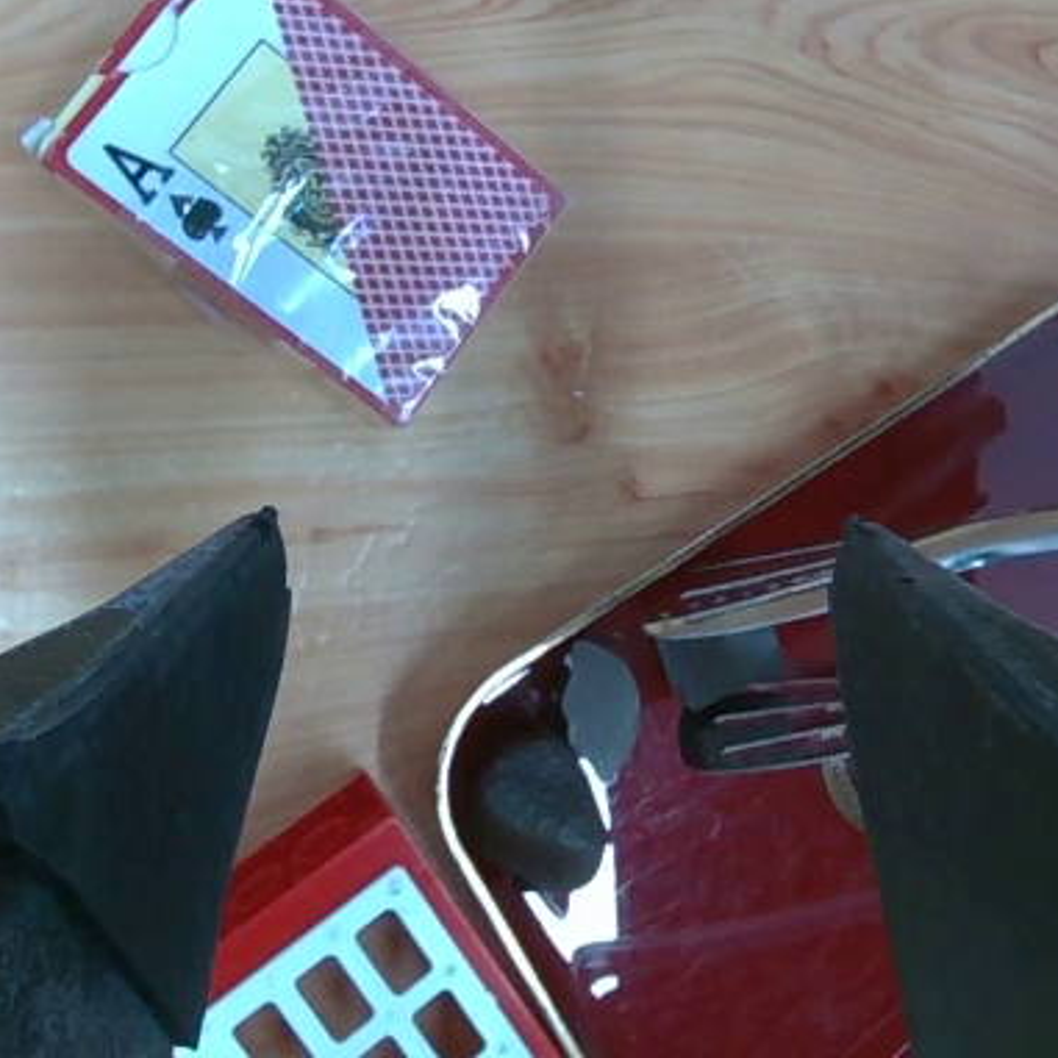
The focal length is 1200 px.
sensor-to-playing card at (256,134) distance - 0.246 m
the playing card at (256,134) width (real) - 0.064 m
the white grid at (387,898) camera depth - 0.242 m
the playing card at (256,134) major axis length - 0.091 m
